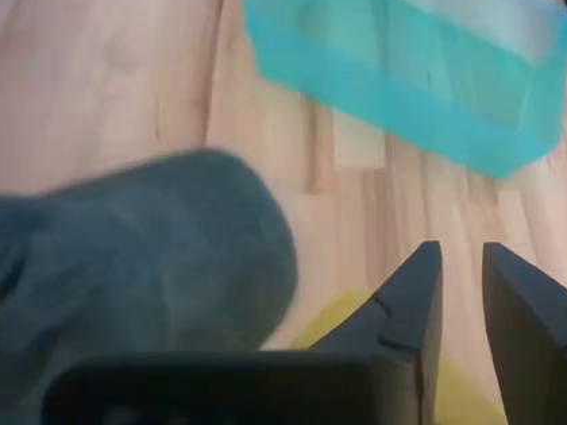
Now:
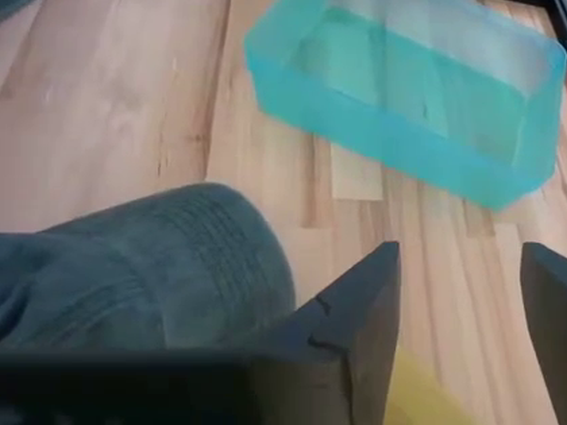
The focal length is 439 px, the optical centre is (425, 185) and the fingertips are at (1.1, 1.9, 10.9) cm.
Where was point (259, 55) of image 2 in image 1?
[259, 19]
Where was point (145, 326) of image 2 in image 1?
[147, 294]
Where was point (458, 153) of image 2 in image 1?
[463, 121]
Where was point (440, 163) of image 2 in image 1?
[445, 131]
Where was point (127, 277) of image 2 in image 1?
[130, 245]
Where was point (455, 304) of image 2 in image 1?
[458, 273]
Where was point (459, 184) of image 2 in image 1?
[463, 152]
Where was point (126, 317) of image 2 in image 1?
[127, 284]
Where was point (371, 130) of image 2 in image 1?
[375, 96]
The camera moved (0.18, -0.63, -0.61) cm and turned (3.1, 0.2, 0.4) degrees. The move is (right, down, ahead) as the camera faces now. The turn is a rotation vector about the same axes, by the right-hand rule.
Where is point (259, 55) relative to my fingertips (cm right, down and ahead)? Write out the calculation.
Match in image 1: (259, 19)
Lens distortion: small, but the point shifts too little to triangulate reliably
Depth by eye ≈ 31.4 cm
Right of the camera = (x - centre x) × depth / focal length = (259 - 425) × 31.4 / 439 = -11.9 cm
Down from the camera = (y - centre y) × depth / focal length = (55 - 185) × 31.4 / 439 = -9.3 cm
Offset = (right, down, depth) - fingertips = (-11.9, -9.3, 31.4) - (1.1, 1.9, 10.9) = (-13.0, -11.2, 20.5) cm
Is that point where the fingertips would close? no
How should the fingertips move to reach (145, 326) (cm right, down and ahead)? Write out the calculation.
Match in image 1: (147, 294)
Lens distortion: small
Without the rotation = (147, 294) rotated by (-3.1, -0.2, -0.4) degrees = (141, 322)
Parallax in x = 141 - 145 = -4 px, too small to triangulate
Depth by eye ≈ 22.0 cm
Right of the camera ≈ -14.2 cm
Down from the camera ≈ 7.1 cm
Offset = (right, down, depth) - fingertips = (-14.2, 7.1, 22.0) - (1.1, 1.9, 10.9) = (-15.3, 5.2, 11.1) cm
Is that point where the fingertips would close? no
